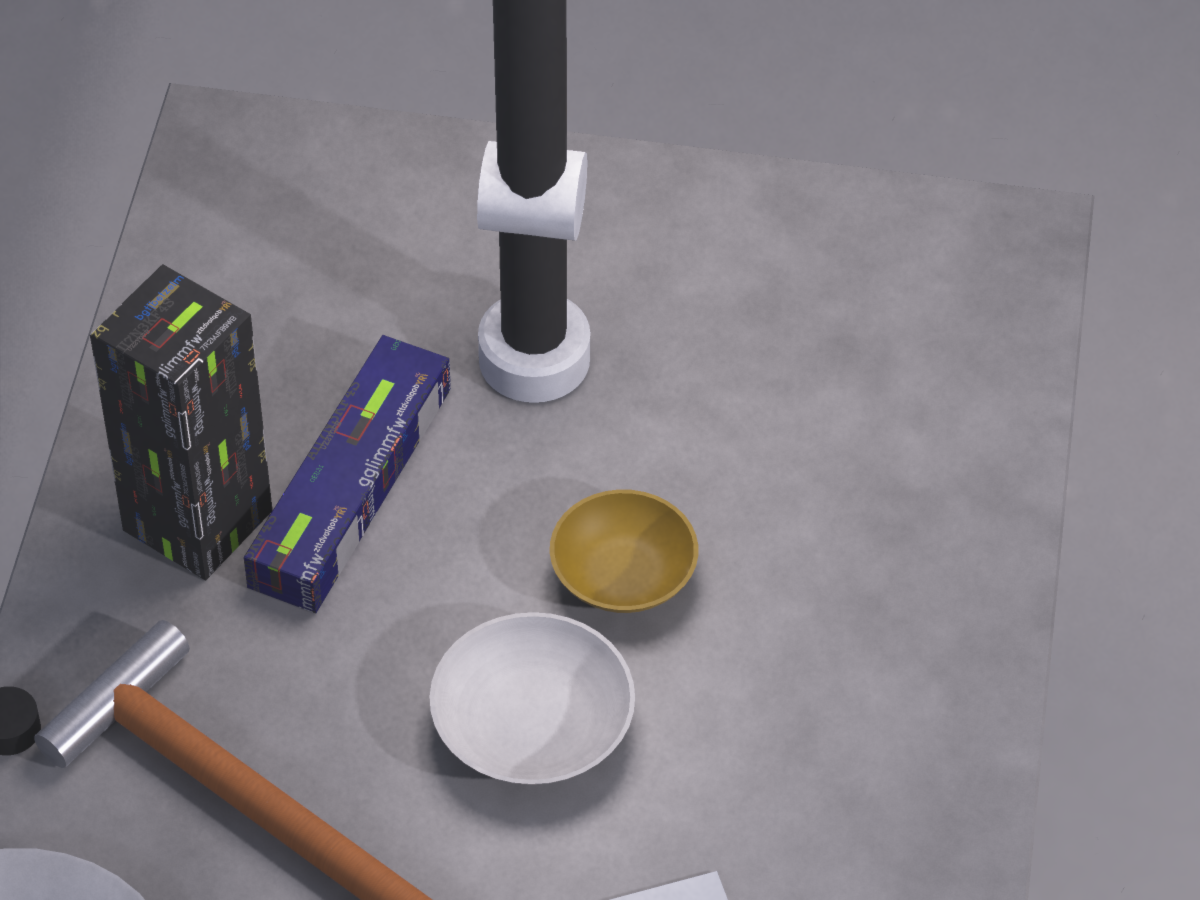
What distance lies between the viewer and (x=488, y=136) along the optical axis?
2.45m

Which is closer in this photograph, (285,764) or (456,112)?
(285,764)

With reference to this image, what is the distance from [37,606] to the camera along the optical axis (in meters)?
2.20

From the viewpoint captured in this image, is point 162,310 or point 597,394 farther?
point 597,394

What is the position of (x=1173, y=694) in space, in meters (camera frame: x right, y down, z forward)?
(0.505, 0.215, 3.057)

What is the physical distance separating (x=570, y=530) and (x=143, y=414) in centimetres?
29.0

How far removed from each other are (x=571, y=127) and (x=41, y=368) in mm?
588

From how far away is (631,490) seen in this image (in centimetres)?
222.8

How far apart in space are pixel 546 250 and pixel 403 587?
0.765 ft

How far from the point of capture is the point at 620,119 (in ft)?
11.40

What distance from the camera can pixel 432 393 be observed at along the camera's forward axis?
2.28 metres

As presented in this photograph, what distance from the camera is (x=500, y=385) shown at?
229.8 cm

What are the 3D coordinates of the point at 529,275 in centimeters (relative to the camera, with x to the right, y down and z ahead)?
(-4.5, -11.2, 222.3)

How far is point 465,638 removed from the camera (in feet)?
7.08

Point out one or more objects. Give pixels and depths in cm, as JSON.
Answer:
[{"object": "bowl", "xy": [624, 550], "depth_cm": 222.7}]

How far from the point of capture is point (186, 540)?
2191 millimetres

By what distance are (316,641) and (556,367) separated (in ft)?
0.82

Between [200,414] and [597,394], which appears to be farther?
[597,394]
